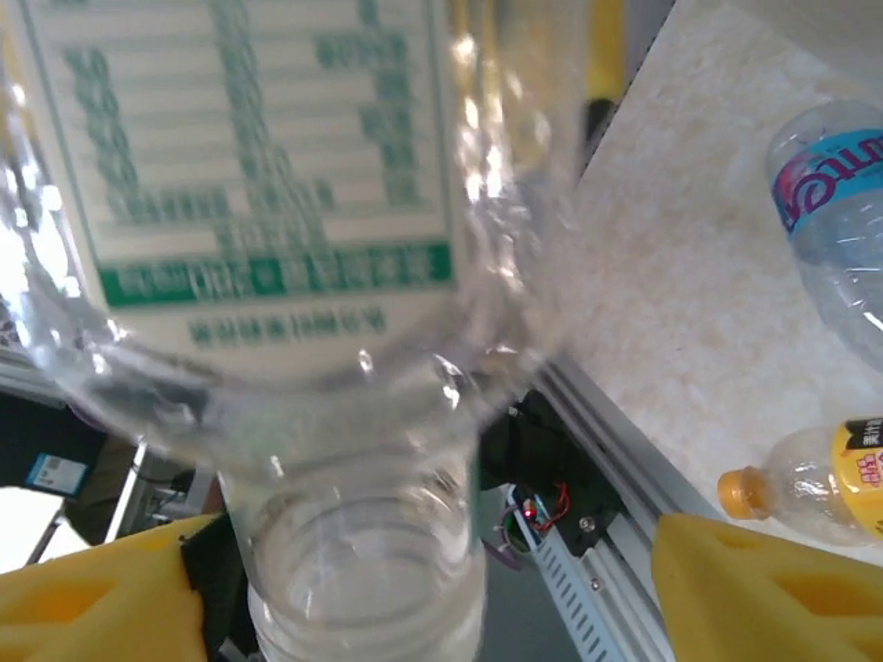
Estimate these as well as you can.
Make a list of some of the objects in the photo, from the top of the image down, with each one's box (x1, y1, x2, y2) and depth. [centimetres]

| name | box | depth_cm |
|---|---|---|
| plastic bottle with blue label | [767, 101, 883, 371] | 31.3 |
| bottle with orange cap | [719, 417, 883, 546] | 27.1 |

